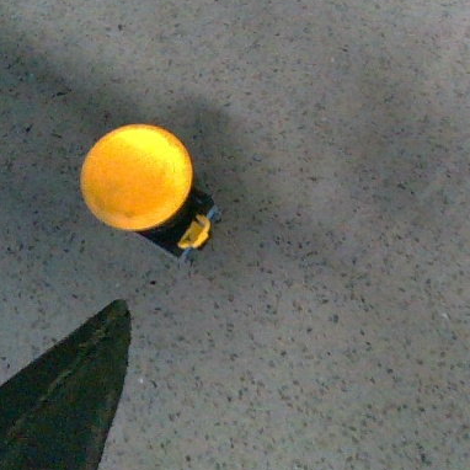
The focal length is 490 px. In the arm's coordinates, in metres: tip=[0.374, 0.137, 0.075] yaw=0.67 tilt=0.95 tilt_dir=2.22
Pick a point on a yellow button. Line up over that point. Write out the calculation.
Yellow button: pixel (138, 174)
Going straight down, the gripper lands at: (300, 376)
Offset right in the picture ≈ -0.061 m
Offset up in the picture ≈ 0.058 m
Picture right, in the arm's axes = (cos(yaw), sin(yaw)) = (cos(0.67), sin(0.67)) = (0.784, 0.621)
Picture up, in the arm's axes = (-sin(yaw), cos(yaw)) = (-0.621, 0.784)
Move = offset right * picture right + offset up * picture up = -0.061 * (0.784, 0.621) + 0.058 * (-0.621, 0.784) = (-0.084, 0.008) m
Goal = tip + move = (0.374, 0.137) + (-0.084, 0.008) = (0.290, 0.145) m
Distance to move = sqrt((-0.084)^2 + 0.008^2) = 0.084 m
Lined up before the move (within 0.02 m)? 0.084 >= 0.02, so no
